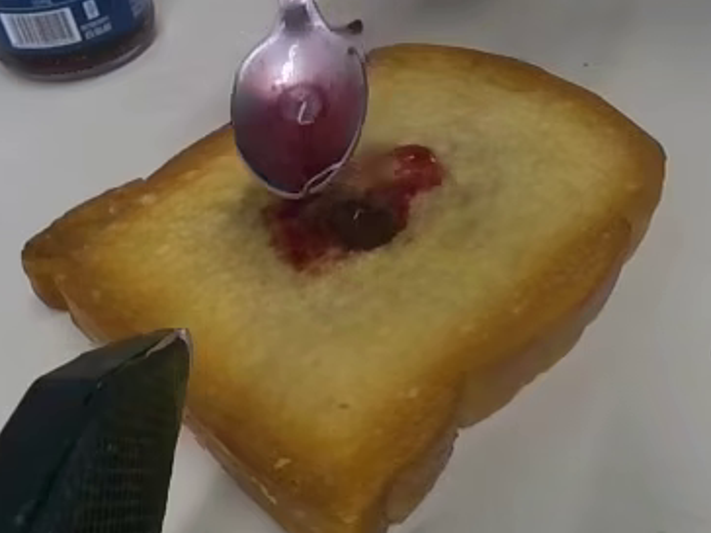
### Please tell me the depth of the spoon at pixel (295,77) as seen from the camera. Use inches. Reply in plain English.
In this image, the depth of the spoon at pixel (295,77) is roughly 6.4 in.

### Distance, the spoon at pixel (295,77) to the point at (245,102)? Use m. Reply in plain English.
The point at (245,102) lies at a distance from the spoon at pixel (295,77) of about 0.013 m.

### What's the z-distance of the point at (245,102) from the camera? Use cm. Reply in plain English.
Relative to the camera, the point at (245,102) sits at a depth of 16.6 cm.

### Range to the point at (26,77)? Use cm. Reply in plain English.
From the viewpoint of this photo, the point at (26,77) is 27.3 cm away.

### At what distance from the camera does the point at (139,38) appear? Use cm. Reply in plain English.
The distance from the camera to the point at (139,38) is 27.6 cm.

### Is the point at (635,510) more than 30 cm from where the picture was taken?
No.

